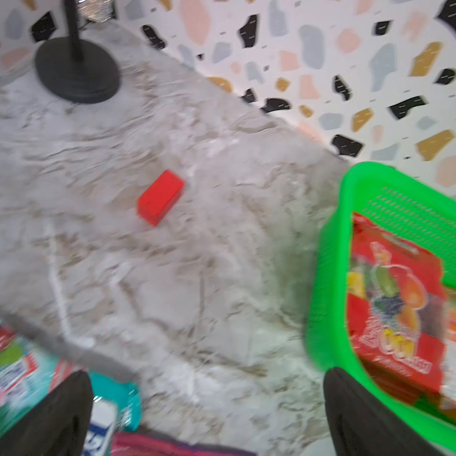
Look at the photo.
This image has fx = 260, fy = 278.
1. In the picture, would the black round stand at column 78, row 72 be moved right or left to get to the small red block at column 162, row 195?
Right
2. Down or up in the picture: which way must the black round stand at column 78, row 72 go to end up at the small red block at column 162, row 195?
Down
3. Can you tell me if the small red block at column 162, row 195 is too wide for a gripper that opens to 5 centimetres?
No
